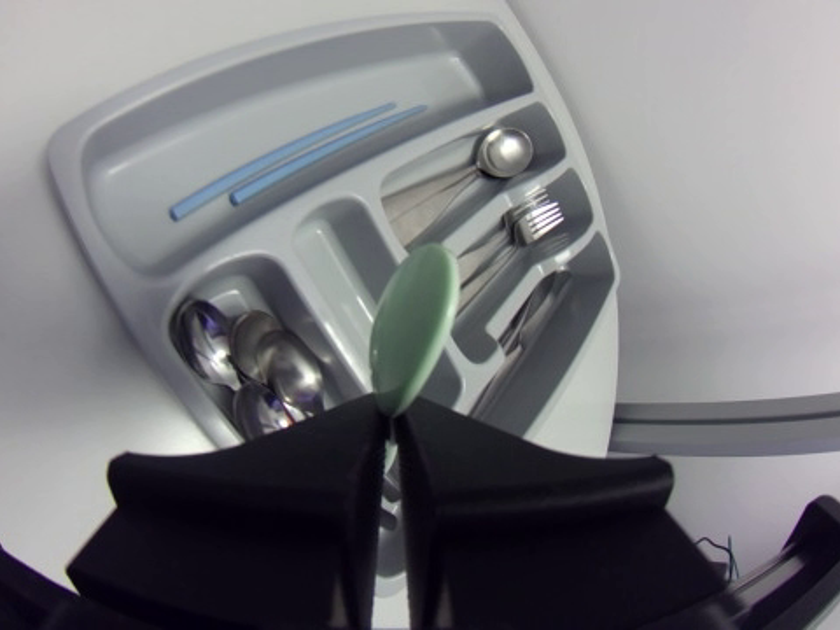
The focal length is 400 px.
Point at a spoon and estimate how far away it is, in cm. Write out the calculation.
Position in the image: (291, 370)
Edges: (272, 390), (314, 355)
Apparent size = √((314 - 272)² + (390 - 355)²) = 55 px
Real size ≈ 2.7 cm
Distance from the camera = focal length · real size / apparent size = 400 · 2.7 / 55 = 19.6 cm
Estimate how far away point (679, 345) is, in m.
0.586
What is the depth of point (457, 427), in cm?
6.8
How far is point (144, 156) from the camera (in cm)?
15.9
